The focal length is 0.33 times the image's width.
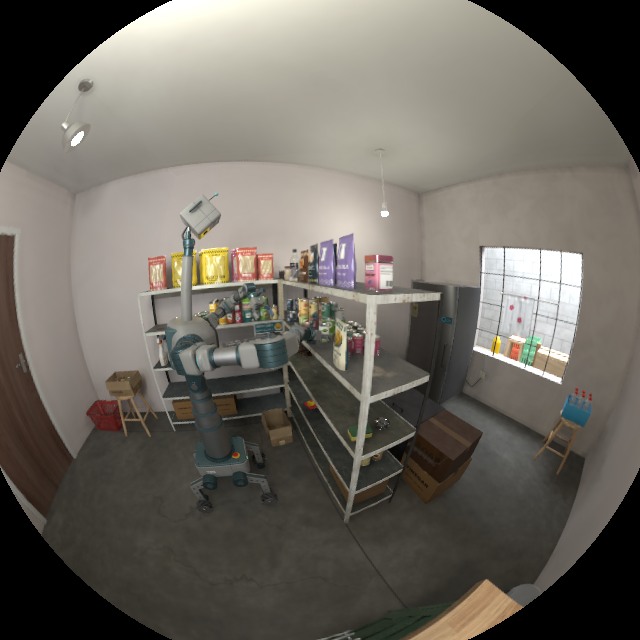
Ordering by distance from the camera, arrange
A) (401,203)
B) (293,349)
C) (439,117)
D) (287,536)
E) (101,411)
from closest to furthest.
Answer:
1. (293,349)
2. (287,536)
3. (439,117)
4. (101,411)
5. (401,203)

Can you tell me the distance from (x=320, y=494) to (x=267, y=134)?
2676 millimetres

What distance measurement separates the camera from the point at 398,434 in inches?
31.62

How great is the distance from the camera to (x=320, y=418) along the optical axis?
135.6cm

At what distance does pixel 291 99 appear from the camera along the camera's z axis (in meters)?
0.81

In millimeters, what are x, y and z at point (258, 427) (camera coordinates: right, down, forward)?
(-580, 1013, 1770)

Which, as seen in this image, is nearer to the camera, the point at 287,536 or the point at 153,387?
the point at 287,536

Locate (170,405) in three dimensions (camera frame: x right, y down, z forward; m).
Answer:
(-1.646, 0.941, 1.803)

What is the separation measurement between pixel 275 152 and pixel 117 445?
315.2 centimetres

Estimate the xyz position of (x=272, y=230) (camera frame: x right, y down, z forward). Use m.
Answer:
(-0.455, -0.857, 1.877)

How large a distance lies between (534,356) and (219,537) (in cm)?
359.8

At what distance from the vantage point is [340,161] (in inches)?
68.19

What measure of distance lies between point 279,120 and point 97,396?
3.31 meters

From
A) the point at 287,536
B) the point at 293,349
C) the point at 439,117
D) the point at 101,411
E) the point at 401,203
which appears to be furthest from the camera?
the point at 401,203

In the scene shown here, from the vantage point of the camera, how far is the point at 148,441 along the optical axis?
4.246ft

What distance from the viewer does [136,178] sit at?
1.19 m

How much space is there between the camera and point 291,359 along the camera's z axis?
165.7cm

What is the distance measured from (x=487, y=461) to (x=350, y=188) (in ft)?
9.83

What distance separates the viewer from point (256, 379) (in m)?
1.94

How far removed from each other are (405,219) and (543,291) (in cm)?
280.9

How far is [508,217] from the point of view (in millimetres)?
1347

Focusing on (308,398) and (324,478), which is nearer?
(324,478)
